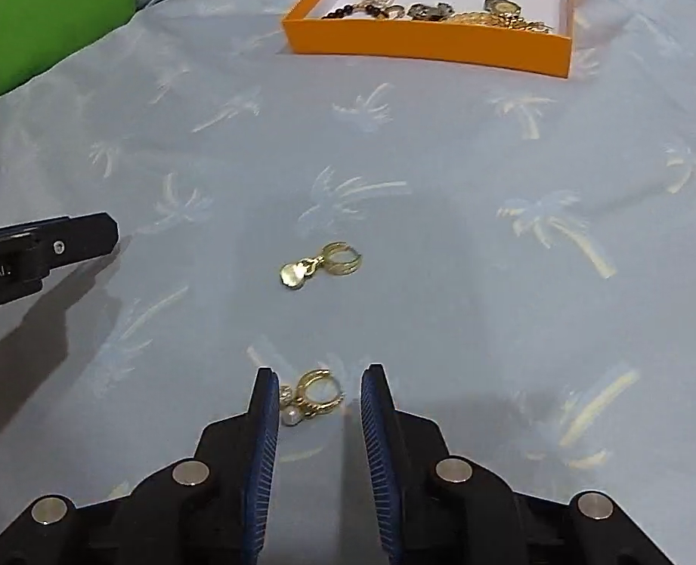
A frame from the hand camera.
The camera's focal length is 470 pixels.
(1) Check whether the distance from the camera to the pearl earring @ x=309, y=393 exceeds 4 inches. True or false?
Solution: True
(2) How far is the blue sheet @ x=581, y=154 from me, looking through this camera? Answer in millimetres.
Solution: 203 millimetres
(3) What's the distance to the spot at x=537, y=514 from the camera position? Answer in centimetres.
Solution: 7.3 centimetres
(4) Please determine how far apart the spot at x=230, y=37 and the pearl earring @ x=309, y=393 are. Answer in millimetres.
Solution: 355 millimetres
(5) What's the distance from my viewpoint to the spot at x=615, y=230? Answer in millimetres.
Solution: 169 millimetres
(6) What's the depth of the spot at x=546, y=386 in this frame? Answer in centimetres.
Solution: 13.3 centimetres
